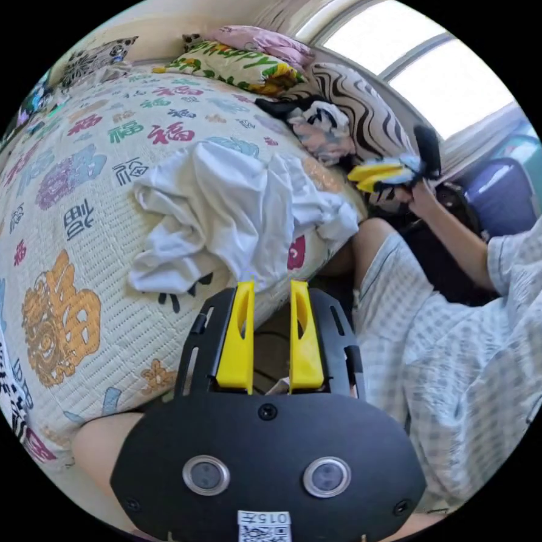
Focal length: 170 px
more distant: the spot at (298,124) or the spot at (167,246):
spot at (298,124)
depth at the spot at (171,231) (mm):
192
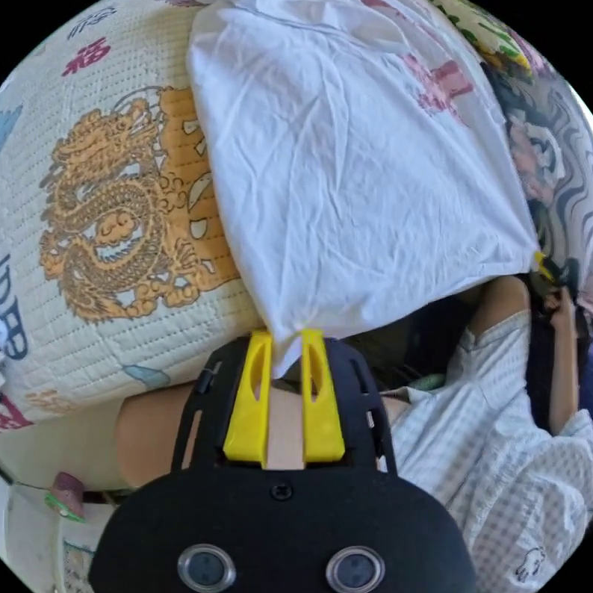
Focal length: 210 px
more distant: the spot at (124,361) or the spot at (428,385):
spot at (428,385)
depth at the spot at (340,444) (mm):
57
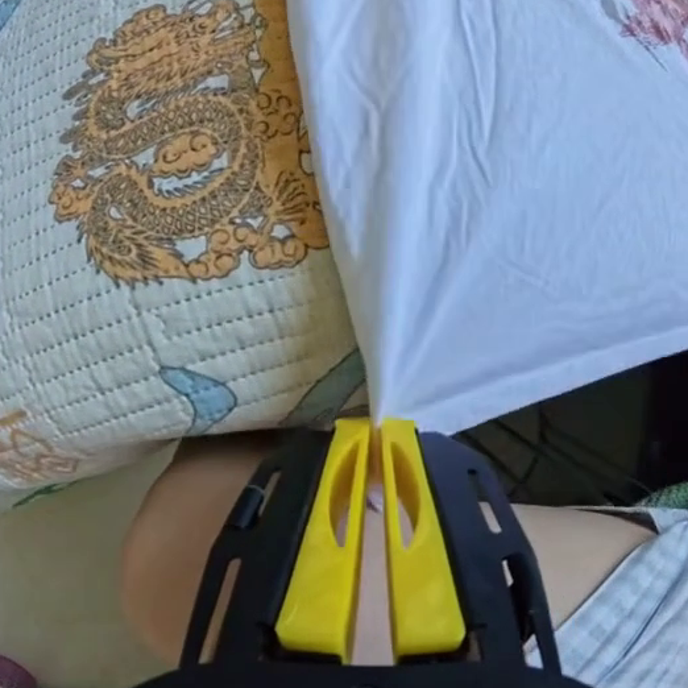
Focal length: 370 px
more distant: the spot at (434,584) or the spot at (328,290):
spot at (328,290)
depth at the spot at (148,274) (mm):
140
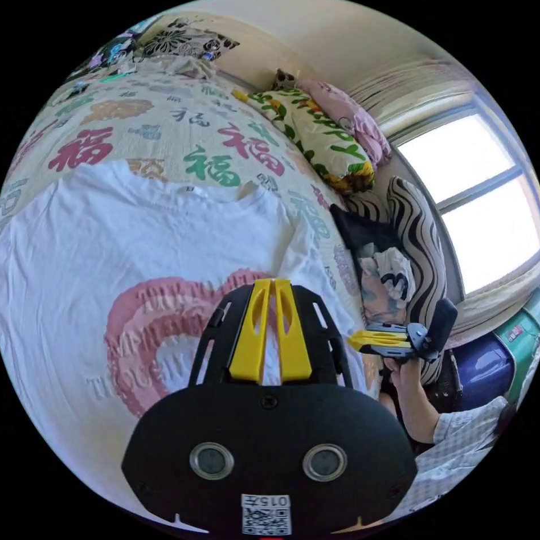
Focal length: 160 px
more distant: the spot at (163,159) or the spot at (287,166):
spot at (287,166)
depth at the spot at (235,157) (mm):
268
